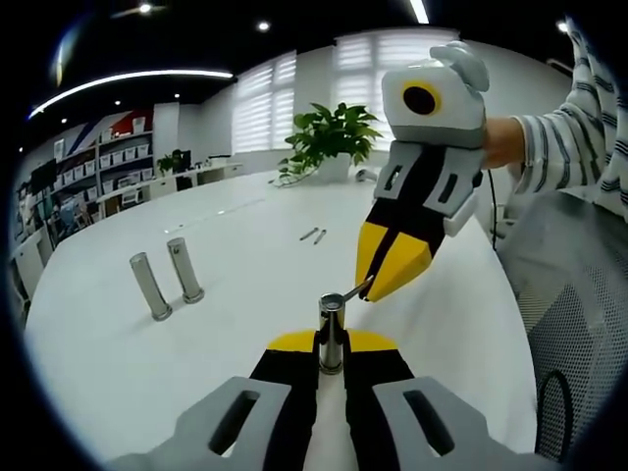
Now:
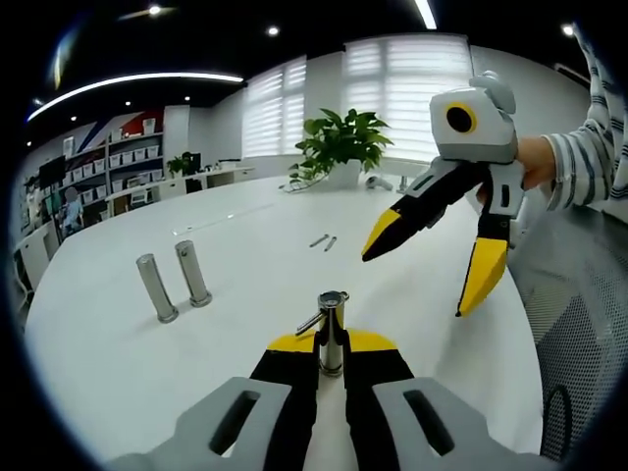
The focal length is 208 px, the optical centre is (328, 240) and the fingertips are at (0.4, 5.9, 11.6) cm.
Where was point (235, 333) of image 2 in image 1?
[228, 327]
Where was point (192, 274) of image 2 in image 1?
[185, 271]
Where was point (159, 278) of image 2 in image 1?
[152, 276]
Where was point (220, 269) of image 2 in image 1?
[212, 265]
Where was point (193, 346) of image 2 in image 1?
[188, 342]
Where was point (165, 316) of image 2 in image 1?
[159, 314]
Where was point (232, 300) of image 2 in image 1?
[224, 295]
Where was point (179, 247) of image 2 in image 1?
[171, 245]
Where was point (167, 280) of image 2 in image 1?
[160, 277]
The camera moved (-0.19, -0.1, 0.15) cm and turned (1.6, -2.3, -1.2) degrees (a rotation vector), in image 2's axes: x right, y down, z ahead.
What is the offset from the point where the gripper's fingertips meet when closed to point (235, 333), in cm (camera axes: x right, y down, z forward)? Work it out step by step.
Same point in image 1: (228, 327)
Lens distortion: too large to triangulate
Depth by eye ≈ 15.1 cm
Right of the camera ≈ -7.8 cm
Down from the camera ≈ 7.9 cm
Offset = (right, down, depth) - fingertips = (-7.8, 7.9, 15.1) - (0.4, 5.9, 11.6) = (-8.2, 2.0, 3.5) cm
If I closed now, would that point be between the fingertips? no
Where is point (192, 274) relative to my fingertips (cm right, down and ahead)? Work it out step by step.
Same point in image 1: (185, 271)
Lens distortion: too large to triangulate
Depth by eye ≈ 16.4 cm
Right of the camera ≈ -12.8 cm
Down from the camera ≈ 3.2 cm
Offset = (right, down, depth) - fingertips = (-12.8, 3.2, 16.4) - (0.4, 5.9, 11.6) = (-13.2, -2.7, 4.8) cm
If I closed now, would that point be between the fingertips? no
